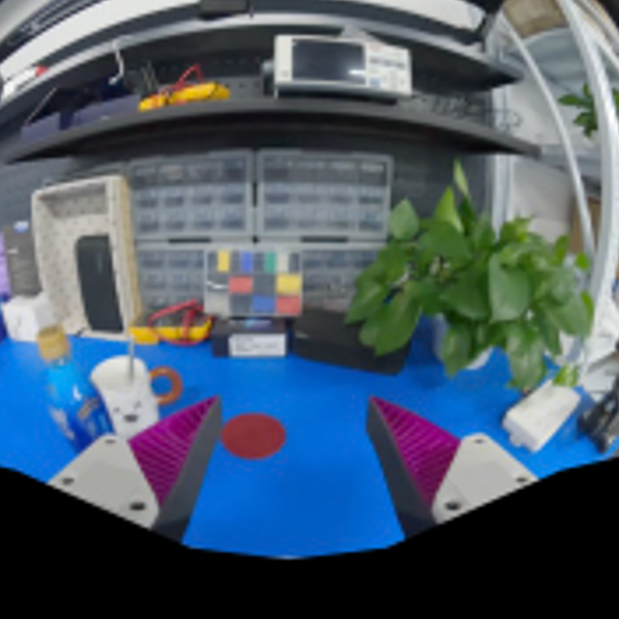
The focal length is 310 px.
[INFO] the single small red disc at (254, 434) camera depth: 396 mm
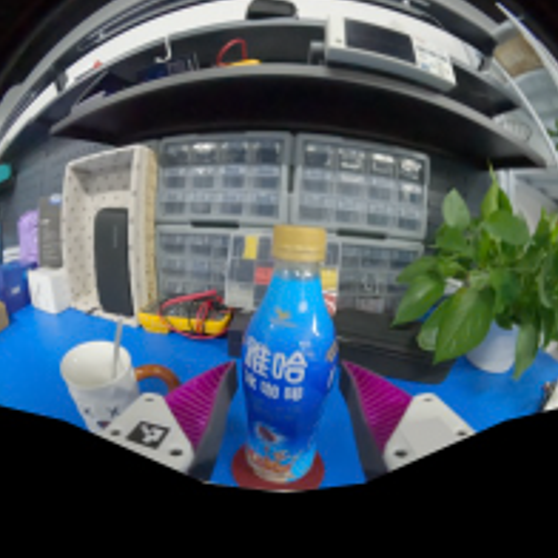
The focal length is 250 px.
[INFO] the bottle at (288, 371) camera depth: 111 mm
